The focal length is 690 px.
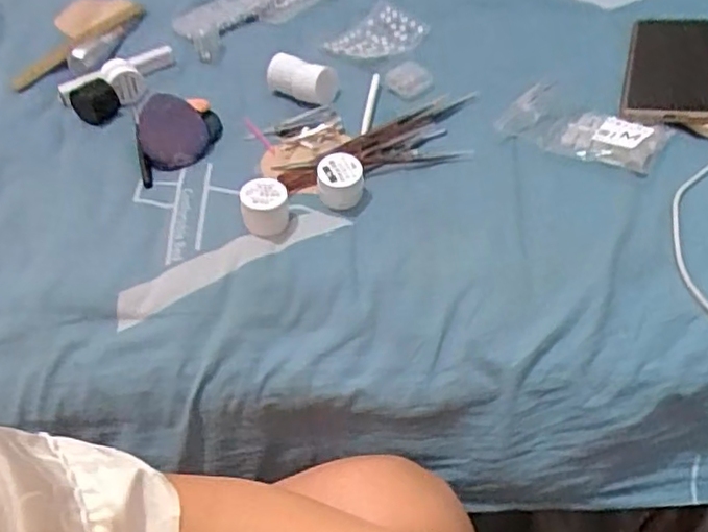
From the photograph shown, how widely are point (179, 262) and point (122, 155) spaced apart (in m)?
0.141

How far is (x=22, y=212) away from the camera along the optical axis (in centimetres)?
55.6

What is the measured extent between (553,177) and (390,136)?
0.136m

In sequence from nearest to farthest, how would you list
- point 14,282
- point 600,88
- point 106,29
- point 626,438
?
point 626,438, point 14,282, point 600,88, point 106,29

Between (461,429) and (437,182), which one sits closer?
(461,429)

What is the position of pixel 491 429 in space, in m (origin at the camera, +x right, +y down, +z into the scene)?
(0.092, 0.109, 0.460)

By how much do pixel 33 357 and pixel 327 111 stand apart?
0.303 metres

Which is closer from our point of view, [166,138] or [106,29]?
[166,138]

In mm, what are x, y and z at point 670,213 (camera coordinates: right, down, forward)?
(221, -37, 476)

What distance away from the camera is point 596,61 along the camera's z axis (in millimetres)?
598

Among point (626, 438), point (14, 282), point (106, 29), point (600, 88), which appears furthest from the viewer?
point (106, 29)

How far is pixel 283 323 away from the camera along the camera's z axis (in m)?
0.478

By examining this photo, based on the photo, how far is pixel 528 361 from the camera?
0.447 m

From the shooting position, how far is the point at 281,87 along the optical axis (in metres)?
0.643

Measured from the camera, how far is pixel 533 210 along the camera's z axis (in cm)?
49.9

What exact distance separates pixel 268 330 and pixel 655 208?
28.4cm

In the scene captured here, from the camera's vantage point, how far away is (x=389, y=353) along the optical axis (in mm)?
466

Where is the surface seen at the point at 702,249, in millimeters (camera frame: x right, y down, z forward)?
(233, -11, 455)

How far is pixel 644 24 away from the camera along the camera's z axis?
0.641 metres

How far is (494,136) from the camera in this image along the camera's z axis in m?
0.547

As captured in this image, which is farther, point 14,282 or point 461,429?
point 14,282

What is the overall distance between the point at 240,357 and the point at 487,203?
21.1cm

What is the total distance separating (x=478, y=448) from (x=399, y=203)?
187 millimetres
